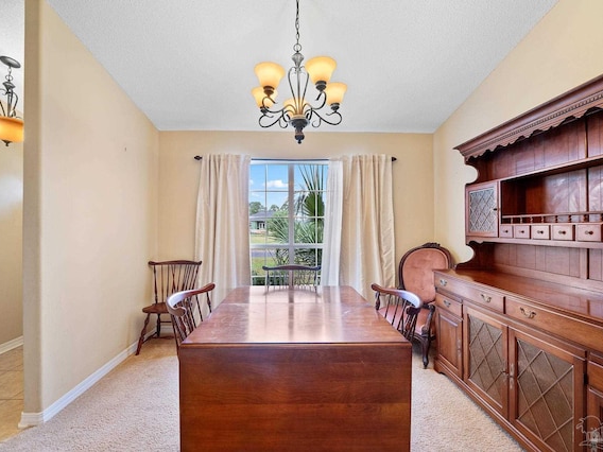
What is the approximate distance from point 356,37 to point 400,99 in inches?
39.9

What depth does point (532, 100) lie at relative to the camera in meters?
2.06

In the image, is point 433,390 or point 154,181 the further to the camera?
point 154,181

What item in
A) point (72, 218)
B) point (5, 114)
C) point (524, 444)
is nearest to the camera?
point (524, 444)

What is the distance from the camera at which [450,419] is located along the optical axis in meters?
1.91

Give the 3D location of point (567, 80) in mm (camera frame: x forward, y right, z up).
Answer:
(1802, 1695, 932)

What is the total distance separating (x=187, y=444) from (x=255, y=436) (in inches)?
11.9

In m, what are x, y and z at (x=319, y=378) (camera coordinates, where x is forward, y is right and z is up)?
(1.23, 0.08, -0.68)

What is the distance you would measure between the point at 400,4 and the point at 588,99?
1175 millimetres

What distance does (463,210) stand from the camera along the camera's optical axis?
117 inches

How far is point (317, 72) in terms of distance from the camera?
1.60m

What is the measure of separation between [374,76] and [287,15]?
994mm

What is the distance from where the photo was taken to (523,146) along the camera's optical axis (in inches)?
85.9

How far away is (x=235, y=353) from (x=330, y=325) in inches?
20.9

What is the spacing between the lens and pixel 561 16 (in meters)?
1.79

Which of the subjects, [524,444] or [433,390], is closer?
[524,444]

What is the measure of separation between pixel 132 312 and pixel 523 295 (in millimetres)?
3348

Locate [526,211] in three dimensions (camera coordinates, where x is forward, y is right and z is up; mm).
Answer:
(2196, 1748, 111)

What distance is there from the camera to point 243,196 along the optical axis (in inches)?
135

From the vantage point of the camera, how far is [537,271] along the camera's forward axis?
2.08 metres

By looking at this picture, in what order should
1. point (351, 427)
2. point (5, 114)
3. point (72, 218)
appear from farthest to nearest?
point (5, 114)
point (72, 218)
point (351, 427)

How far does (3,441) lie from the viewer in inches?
63.3
